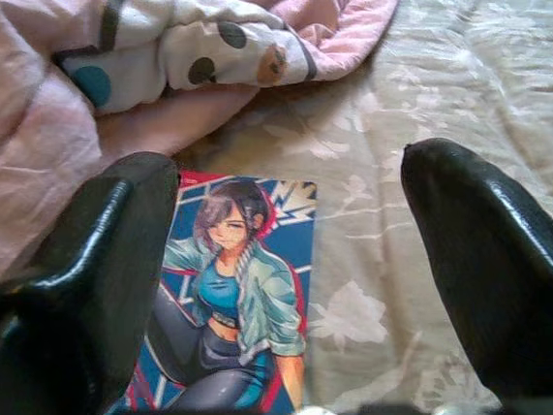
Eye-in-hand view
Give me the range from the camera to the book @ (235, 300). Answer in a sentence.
It's 8.9 inches away.
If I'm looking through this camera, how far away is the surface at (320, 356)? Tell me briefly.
Roughly 8.6 inches.
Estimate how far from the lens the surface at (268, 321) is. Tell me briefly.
Roughly 8.6 inches from the viewpoint.
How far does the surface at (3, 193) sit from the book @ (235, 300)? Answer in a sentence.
That's roughly 5.1 inches.
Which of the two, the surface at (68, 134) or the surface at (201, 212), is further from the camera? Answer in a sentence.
That would be the surface at (201, 212).
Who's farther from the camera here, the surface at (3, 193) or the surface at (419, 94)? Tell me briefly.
The surface at (419, 94), by depth.
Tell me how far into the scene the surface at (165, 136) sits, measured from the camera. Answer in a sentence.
The depth is 10.5 inches.
